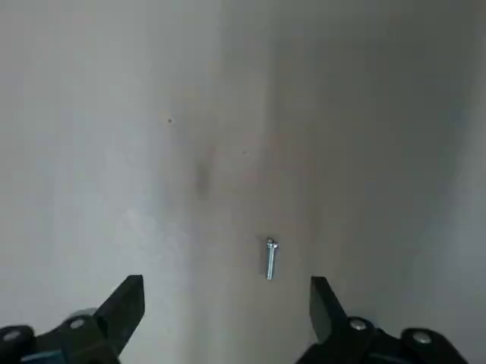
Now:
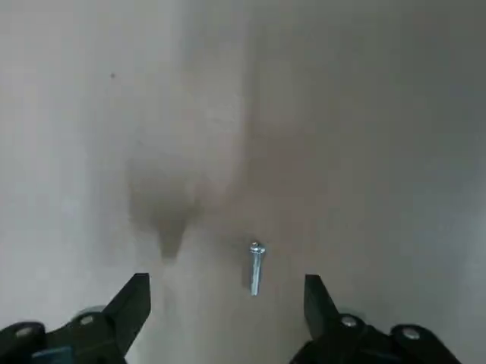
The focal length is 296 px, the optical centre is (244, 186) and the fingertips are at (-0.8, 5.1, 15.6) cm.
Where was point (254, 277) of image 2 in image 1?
[269, 265]
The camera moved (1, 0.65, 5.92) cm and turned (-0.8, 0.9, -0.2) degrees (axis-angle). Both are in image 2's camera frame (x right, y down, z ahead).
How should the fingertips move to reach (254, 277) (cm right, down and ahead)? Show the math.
Match in image 1: (269, 265)
Lens distortion: small, but the point shifts too little to triangulate reliably
Depth by eye ~ 17.4 cm
Right of the camera = (x - centre x) * depth / focal length = (254 - 244) * 17.4 / 296 = 0.6 cm
Down from the camera = (y - centre y) * depth / focal length = (277 - 186) * 17.4 / 296 = 5.3 cm
From the fingertips = (right, down, depth) - fingertips = (0.6, 5.3, 17.4) - (-0.8, 5.1, 15.6) = (1.4, 0.2, 1.8) cm
Would the fingertips close on that exact spot? no
